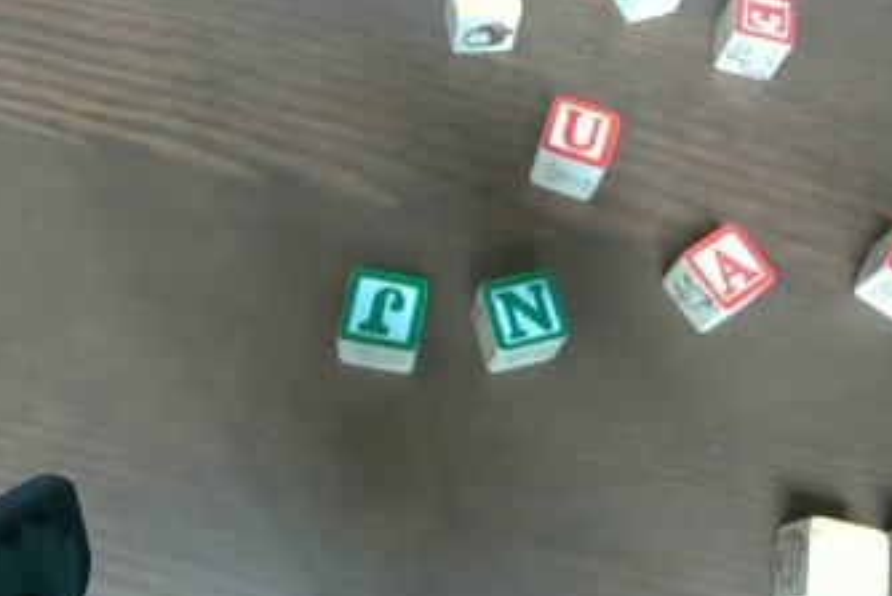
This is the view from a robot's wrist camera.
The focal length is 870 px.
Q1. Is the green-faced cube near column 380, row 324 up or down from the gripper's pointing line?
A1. down

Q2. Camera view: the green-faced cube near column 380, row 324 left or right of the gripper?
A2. left

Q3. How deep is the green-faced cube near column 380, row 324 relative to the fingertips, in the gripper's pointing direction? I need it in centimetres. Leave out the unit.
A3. 20.5

